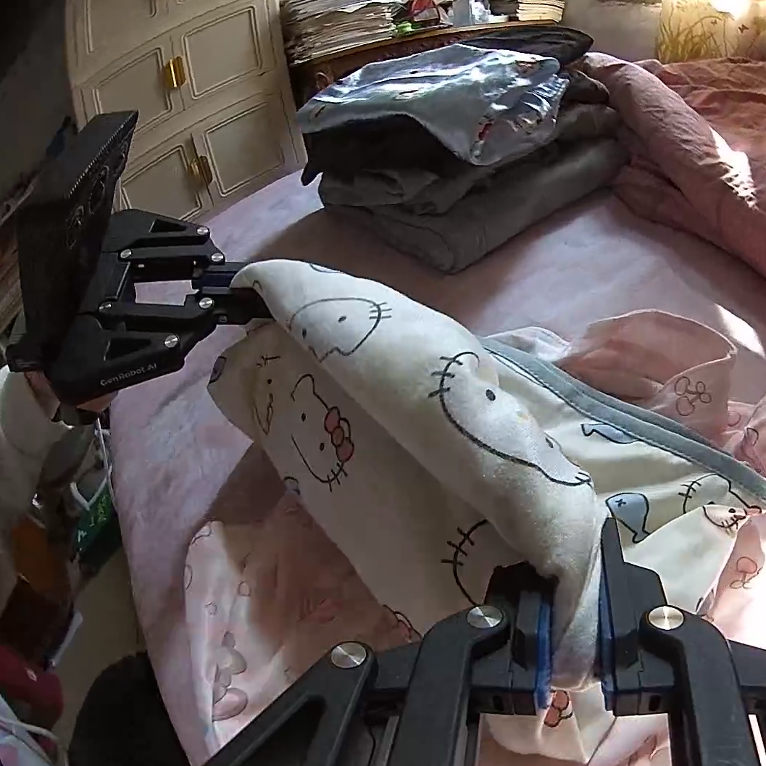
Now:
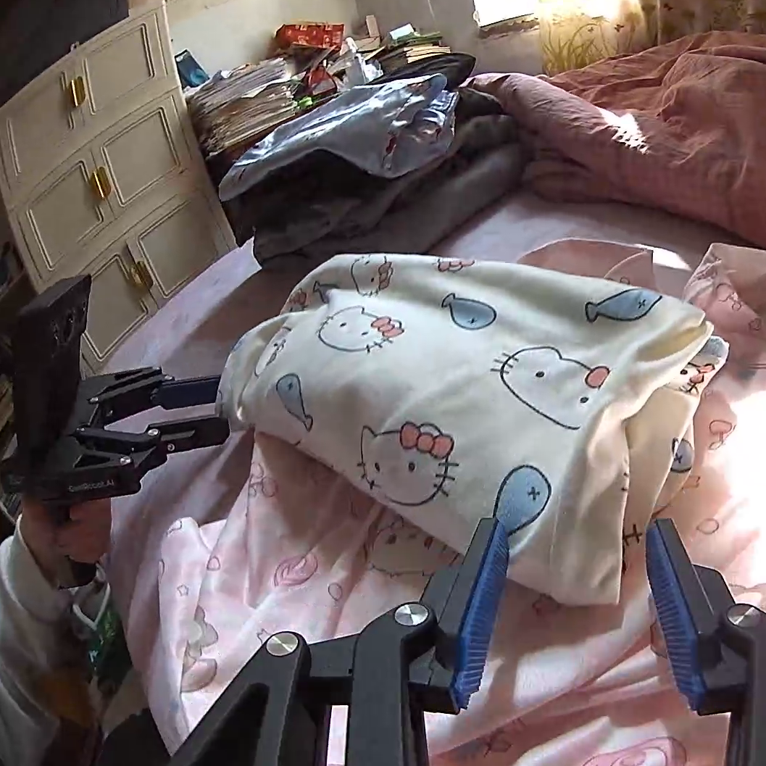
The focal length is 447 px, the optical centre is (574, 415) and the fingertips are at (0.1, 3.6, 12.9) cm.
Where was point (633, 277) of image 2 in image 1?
[710, 383]
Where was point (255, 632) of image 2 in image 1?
[283, 668]
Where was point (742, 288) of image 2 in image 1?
out of view
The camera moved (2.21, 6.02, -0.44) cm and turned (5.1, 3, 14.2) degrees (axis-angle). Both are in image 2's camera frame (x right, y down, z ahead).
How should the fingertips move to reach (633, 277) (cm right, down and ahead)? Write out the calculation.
In image 1: (710, 383)
Lens distortion: small
With the camera's turn undone = (710, 383) rotated by (-5.1, -3, -14.2) degrees = (677, 394)
Shift in y = 394 - 277 = 117 px
Pixels from centre = 394 - 415 = -21 px
Depth = (focal length · move down - pixels from centre · move ahead) / shift = (447 · 6.02 - (-21) · (-0.44)) / 117 = (2690.94 - 9.24) / 117 = 2681.7 / 117 = 22.9 cm
Right of the camera ≈ 3.2 cm
Down from the camera ≈ -7.4 cm
From the fingertips = (right, down, depth) - fingertips = (3.2, -7.4, 22.9) - (0.1, 3.6, 12.9) = (3.1, -11.0, 10.0) cm
Is that point where the fingertips would close? no
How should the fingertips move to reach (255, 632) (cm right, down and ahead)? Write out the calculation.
In image 1: (283, 668)
Lens distortion: too large to triangulate
Estimated depth ≈ 11.9 cm
Right of the camera ≈ -11.8 cm
Down from the camera ≈ 8.0 cm
From the fingertips = (right, down, depth) - fingertips = (-11.8, 8.0, 11.9) - (0.1, 3.6, 12.9) = (-11.9, 4.4, -1.0) cm
Is that point where the fingertips would close? no
